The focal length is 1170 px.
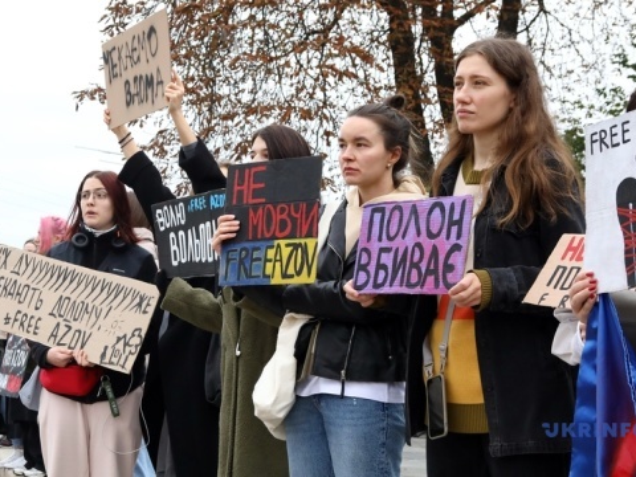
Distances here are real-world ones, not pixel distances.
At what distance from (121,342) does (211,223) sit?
836 mm

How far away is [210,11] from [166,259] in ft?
31.9

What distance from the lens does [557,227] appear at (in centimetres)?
349

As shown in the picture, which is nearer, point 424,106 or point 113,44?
point 113,44

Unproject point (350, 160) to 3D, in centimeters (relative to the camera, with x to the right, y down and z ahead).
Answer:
(12, -28, 426)

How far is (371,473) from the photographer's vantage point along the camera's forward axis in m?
3.88

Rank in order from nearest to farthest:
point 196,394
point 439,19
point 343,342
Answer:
point 343,342
point 196,394
point 439,19

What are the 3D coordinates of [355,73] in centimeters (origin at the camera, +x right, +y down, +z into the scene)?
(46, -201, 1419)

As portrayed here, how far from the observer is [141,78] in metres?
5.85

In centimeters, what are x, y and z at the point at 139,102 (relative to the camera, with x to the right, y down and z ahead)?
(-89, -68, 584)

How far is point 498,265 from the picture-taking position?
11.6ft

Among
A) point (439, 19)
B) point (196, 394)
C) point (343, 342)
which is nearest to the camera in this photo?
point (343, 342)

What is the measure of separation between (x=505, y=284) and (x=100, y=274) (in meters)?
2.94

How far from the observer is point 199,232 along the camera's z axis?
530 centimetres

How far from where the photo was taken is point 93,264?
6072mm

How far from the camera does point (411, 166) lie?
4.48 meters

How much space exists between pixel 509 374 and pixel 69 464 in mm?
2952

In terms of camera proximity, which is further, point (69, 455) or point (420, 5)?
point (420, 5)

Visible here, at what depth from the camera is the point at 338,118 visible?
14.3 metres

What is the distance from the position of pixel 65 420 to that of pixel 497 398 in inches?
116

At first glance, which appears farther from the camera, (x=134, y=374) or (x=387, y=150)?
(x=134, y=374)

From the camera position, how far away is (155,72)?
18.7 ft

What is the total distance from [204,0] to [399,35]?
2.53 m
